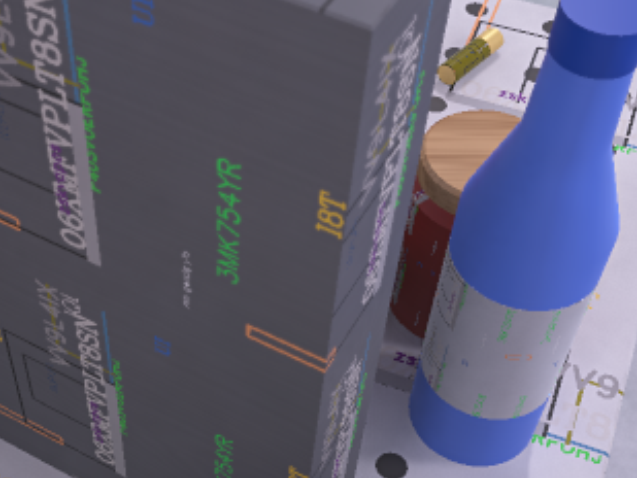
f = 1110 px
**Is the spot at (219, 408) more distant from the camera than 0.2 m?**
Yes.

**what depth is the battery at (471, 56) at
Use m.**
I'd estimate 0.698 m.

**is the camera less than 0.71 m away from the box at (135, 145)**
Yes.

**Roughly how far is the spot at (102, 458) from the box at (135, 145) in the actual scene, in m?**
They're about 0.197 m apart.

**What is the depth value of the bottle at (532, 235), in m?**
I'd say 0.408 m.

**What's farther from the viewpoint: the spot at (421, 23) or the spot at (205, 382)?**
I'd go with the spot at (205, 382).

**Looking at this photo, what's the depth of the spot at (153, 326), in m?**
I'd estimate 0.372 m.

**Is the spot at (409, 310) nearer to the point the photo was taken from than the spot at (598, 221)?**
No.

